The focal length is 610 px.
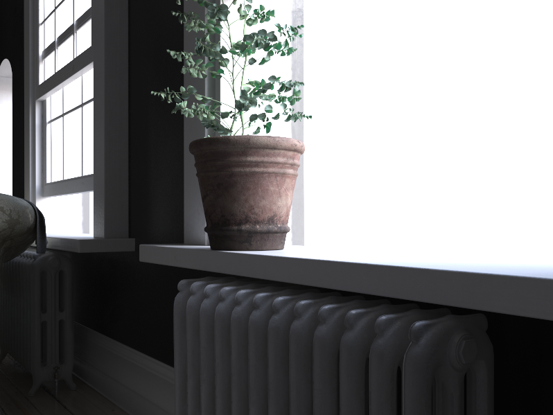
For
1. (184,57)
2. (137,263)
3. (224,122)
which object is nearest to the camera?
(184,57)

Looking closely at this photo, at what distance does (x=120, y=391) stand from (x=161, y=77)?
1.66 metres

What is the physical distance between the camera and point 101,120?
10.6ft

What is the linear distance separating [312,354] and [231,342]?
0.29 meters

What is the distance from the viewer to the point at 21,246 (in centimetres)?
319

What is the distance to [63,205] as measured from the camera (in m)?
4.75

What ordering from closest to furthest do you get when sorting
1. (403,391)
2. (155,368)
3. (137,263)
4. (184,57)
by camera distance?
(403,391), (184,57), (155,368), (137,263)

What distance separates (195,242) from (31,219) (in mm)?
1023

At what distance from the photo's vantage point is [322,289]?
1.92 meters

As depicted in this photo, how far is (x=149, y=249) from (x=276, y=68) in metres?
0.88

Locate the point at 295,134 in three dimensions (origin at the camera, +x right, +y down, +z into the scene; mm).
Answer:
(78, -302, 2543)

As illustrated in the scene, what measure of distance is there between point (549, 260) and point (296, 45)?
1.48 meters

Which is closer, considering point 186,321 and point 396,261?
point 396,261

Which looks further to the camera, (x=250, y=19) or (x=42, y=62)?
(x=42, y=62)

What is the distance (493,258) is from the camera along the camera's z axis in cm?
152

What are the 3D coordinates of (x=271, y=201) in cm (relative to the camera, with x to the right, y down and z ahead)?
(-2, -2, 186)

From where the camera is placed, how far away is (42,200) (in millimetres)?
4537

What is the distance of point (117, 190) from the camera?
3221mm

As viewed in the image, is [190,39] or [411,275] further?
[190,39]

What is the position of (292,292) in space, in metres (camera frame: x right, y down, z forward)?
(0.04, 0.22, 1.61)

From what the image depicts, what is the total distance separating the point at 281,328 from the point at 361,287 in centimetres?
24

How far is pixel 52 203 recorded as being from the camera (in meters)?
4.70

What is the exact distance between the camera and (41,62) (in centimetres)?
448
